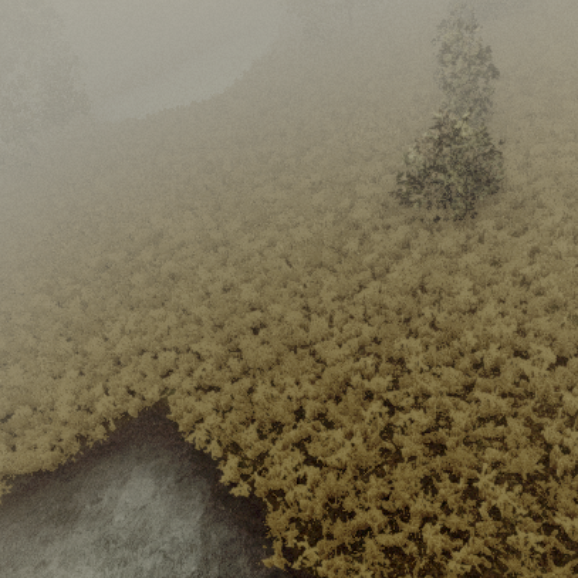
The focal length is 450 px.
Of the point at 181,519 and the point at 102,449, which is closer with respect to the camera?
the point at 181,519

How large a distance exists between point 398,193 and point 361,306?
16.6ft

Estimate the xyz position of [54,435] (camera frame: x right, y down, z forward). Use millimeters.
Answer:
(-6409, 4018, 11887)

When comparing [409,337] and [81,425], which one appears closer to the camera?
[409,337]

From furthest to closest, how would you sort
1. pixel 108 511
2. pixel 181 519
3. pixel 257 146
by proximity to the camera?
pixel 257 146, pixel 108 511, pixel 181 519

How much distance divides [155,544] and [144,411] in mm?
3995

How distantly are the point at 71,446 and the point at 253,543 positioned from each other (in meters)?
6.27

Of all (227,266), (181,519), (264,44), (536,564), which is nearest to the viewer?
(536,564)

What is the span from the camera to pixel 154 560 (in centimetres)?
849

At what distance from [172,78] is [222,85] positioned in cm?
1692

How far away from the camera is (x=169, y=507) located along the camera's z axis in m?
9.36

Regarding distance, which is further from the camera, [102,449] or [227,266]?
[227,266]

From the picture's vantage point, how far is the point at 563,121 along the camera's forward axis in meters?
18.1

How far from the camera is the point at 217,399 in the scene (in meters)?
11.3

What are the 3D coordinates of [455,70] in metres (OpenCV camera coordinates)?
(6.12, -7.90, 18.19)

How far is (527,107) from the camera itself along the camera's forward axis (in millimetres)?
20389

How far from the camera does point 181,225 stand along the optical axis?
20717 millimetres

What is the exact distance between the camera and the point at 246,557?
7970mm

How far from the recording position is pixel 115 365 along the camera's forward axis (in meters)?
14.1

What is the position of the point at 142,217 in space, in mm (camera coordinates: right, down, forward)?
(-7286, -3370, 23200)

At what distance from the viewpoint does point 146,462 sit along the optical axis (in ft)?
34.7

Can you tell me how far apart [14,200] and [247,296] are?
2593 cm
